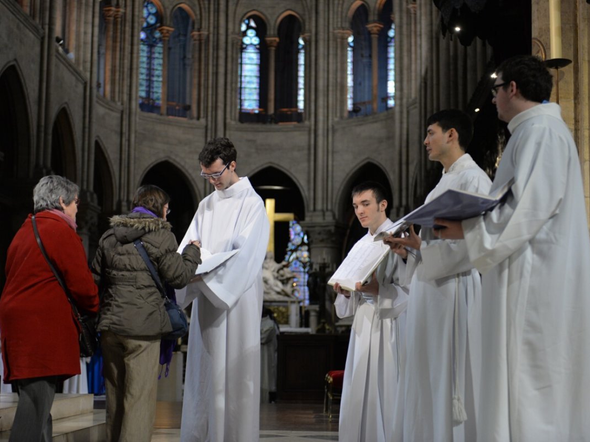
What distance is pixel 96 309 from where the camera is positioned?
4401mm

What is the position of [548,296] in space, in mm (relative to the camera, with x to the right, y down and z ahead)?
(920, 276, 3143)

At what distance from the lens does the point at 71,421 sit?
6512mm

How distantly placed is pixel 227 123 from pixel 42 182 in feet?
69.5

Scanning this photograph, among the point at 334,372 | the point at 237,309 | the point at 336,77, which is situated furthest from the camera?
the point at 336,77

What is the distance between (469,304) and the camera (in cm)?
406

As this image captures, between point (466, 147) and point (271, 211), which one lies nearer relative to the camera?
point (466, 147)

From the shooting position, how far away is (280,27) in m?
27.2

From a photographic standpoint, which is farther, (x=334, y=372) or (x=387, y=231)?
(x=334, y=372)

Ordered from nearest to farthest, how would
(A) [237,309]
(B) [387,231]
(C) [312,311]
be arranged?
(B) [387,231] < (A) [237,309] < (C) [312,311]

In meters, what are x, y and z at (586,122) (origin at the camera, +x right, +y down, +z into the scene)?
(1.99, -0.67, 5.90)

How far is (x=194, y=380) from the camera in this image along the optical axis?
16.1ft

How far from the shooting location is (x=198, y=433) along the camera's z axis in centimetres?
484

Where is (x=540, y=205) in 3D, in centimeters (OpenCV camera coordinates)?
(89, -6, 314)

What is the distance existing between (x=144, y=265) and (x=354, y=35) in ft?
76.1

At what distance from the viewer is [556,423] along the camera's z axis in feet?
9.97

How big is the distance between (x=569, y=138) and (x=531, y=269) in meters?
0.53

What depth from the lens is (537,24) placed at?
627cm

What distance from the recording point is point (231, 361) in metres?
4.88

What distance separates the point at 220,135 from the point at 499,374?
22.0m

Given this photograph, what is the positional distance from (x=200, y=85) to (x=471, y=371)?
2266 cm

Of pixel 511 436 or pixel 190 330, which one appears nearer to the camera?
pixel 511 436

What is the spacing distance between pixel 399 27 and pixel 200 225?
19.6 meters
